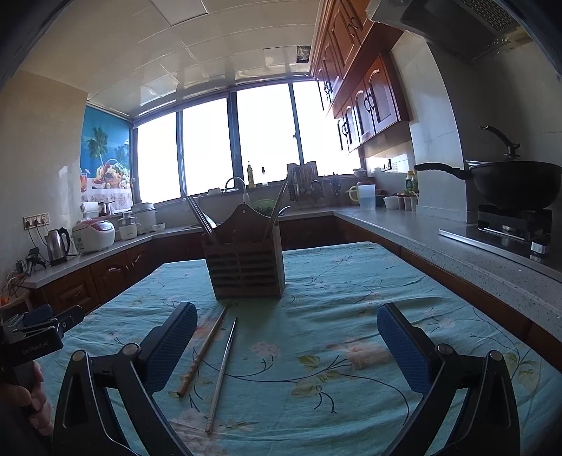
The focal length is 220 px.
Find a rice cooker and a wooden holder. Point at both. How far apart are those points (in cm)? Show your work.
Rice cooker: at (102, 236), depth ≈ 102.2 cm
Wooden holder: at (244, 266), depth ≈ 40.5 cm
Offset in the image plane ≈ 110.7 cm
Depth offset = 102.2 - 40.5 = 61.7 cm
Total distance = √(offset in the image plane² + depth offset²) = √(110.7² + 61.7²) = 126.7 cm
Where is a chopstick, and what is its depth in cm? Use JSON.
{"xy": [227, 350], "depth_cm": 25.5}
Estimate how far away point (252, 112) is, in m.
2.017
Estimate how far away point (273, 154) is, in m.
2.101
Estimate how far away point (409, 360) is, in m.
0.066
